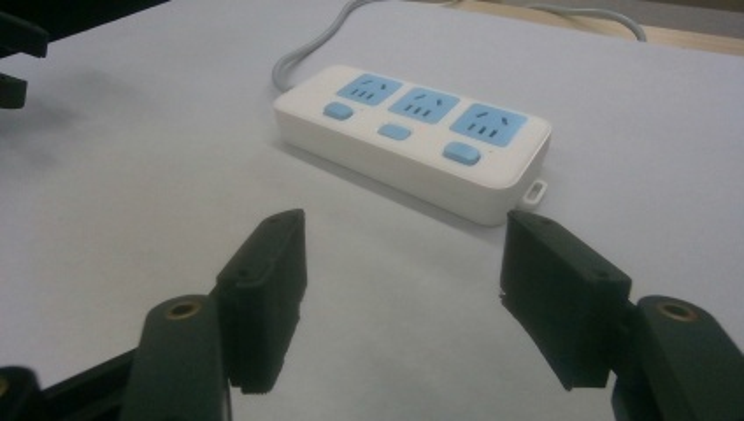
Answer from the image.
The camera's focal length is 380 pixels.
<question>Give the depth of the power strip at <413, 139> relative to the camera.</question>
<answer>Around 0.212m.</answer>
